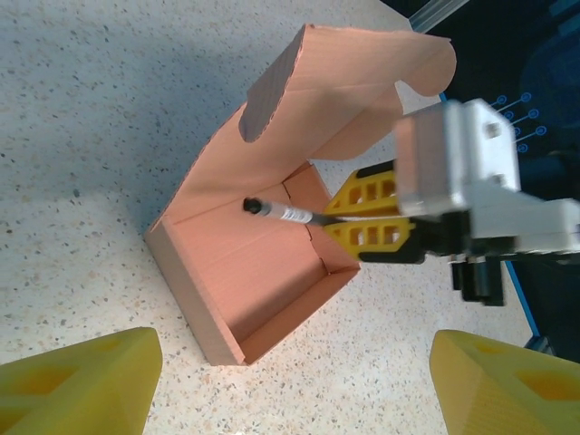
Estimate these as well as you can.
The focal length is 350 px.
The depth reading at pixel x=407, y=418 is 34.7 cm.
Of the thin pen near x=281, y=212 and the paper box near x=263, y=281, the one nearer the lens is the thin pen.
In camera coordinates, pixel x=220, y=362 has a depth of 22.4 cm.
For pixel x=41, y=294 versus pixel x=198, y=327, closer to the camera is pixel x=41, y=294.
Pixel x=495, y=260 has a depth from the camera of 17.7 cm.
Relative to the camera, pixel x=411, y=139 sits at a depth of 13.7 cm.
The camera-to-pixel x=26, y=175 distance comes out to 20.4 cm.
